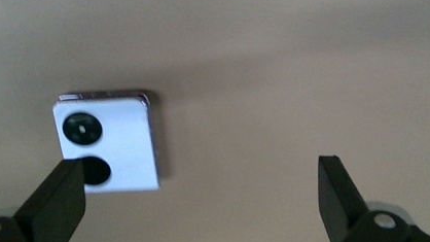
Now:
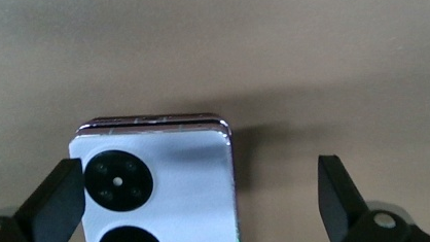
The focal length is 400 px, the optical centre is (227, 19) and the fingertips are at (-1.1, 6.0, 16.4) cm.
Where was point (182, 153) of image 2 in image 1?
[119, 114]
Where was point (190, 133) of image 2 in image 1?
[124, 102]
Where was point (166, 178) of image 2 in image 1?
[110, 128]
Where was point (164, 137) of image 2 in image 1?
[109, 105]
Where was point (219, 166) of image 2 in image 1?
[141, 122]
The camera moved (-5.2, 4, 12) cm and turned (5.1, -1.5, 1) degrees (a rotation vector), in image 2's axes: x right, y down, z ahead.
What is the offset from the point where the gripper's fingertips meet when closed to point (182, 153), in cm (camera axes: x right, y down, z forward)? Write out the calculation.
In image 1: (119, 114)
Lens distortion: small
Without the rotation = (119, 114) rotated by (-5.1, 1.5, -1) degrees = (130, 154)
Parallax in x = 130 − 182 = -52 px
Pixels from centre = 130 − 227 = -97 px
Depth = (focal length × move right − pixels from centre × move ahead) ÷ parallax = (400 × (-5.2) − (-97) × 12) ÷ (-52) = (-2080 − (-1164)) ÷ (-52) = -916 ÷ (-52) = 17.6 cm
Right of the camera = (x − centre x) × depth ÷ focal length = (182 − 227) × 17.6 ÷ 400 = -2.0 cm
Down from the camera = (y − centre y) × depth ÷ focal length = (153 − 19) × 17.6 ÷ 400 = 5.9 cm
Offset = (right, down, depth) − fingertips = (-2.0, 5.9, 17.6) − (-1.1, 6.0, 16.4) = (-0.9, -0.1, 1.2) cm
If I closed now, would that point be between the fingertips? maybe
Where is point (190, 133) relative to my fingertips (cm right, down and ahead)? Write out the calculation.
In image 1: (124, 102)
Lens distortion: small
Without the rotation = (124, 102) rotated by (-5.1, 1.5, -1) degrees = (135, 141)
Parallax in x = 135 − 190 = -55 px
Pixels from centre = 135 − 227 = -92 px
Depth = (focal length × move right − pixels from centre × move ahead) ÷ parallax = (400 × (-5.2) − (-92) × 12) ÷ (-55) = (-2080 − (-1104)) ÷ (-55) = -976 ÷ (-55) = 17.7 cm
Right of the camera = (x − centre x) × depth ÷ focal length = (190 − 227) × 17.7 ÷ 400 = -1.6 cm
Down from the camera = (y − centre y) × depth ÷ focal length = (133 − 19) × 17.7 ÷ 400 = 5.0 cm
Offset = (right, down, depth) − fingertips = (-1.6, 5.0, 17.7) − (-1.1, 6.0, 16.4) = (-0.5, -1.0, 1.3) cm
If I closed now, would that point be between the fingertips? no
